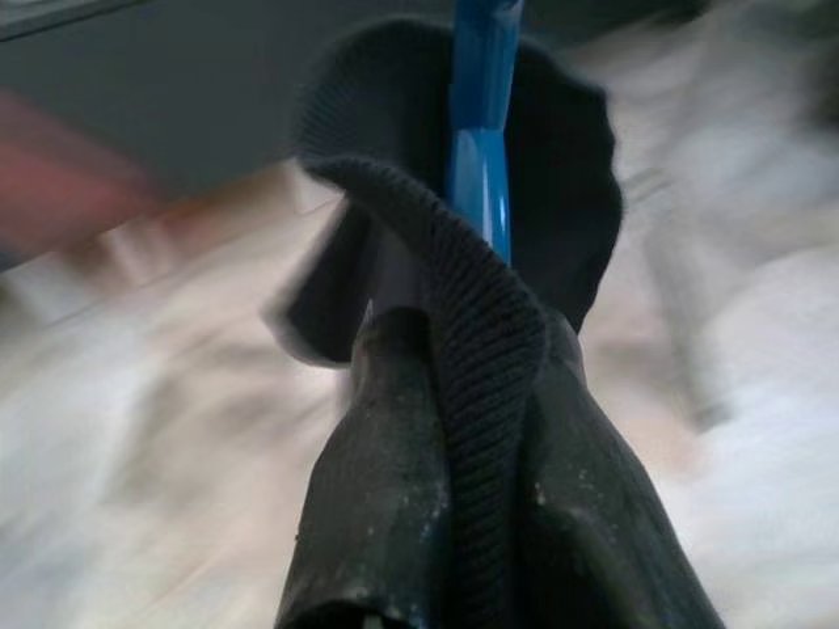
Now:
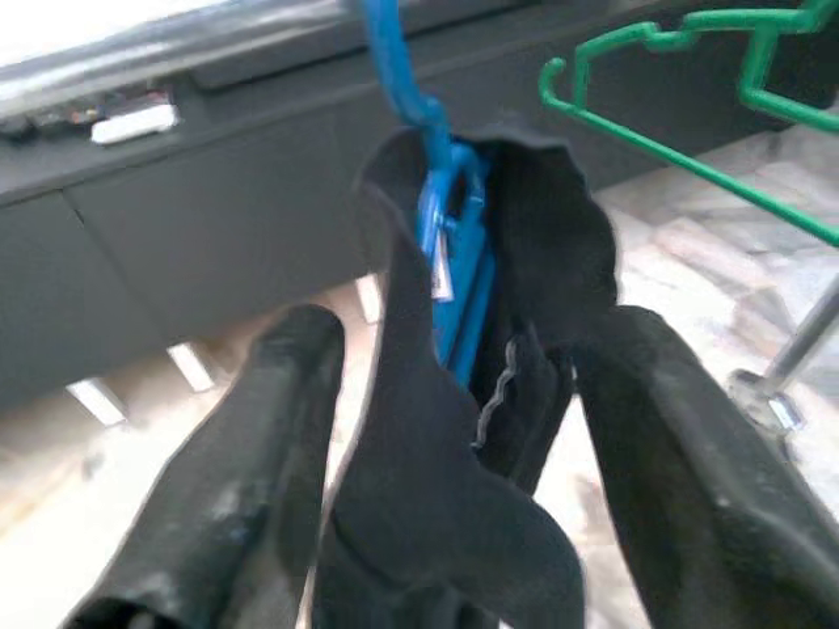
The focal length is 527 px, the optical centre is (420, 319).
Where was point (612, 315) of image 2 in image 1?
on the gripper
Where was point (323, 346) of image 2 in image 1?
on the gripper
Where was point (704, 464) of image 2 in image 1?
on the gripper
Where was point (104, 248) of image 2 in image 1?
[38, 113]
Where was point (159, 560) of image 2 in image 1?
on the gripper
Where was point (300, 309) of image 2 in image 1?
on the gripper
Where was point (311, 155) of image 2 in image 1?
[237, 18]
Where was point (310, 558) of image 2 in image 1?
on the gripper
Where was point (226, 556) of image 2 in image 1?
on the gripper
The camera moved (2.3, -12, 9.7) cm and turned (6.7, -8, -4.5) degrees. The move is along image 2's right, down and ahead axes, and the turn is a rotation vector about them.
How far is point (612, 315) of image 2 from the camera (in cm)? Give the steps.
Same point in image 1: it moves with the camera, so can't triangulate
Estimated depth ≈ 9.7 cm
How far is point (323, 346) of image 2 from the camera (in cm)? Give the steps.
Same point in image 1: it moves with the camera, so can't triangulate
Estimated depth ≈ 8.7 cm
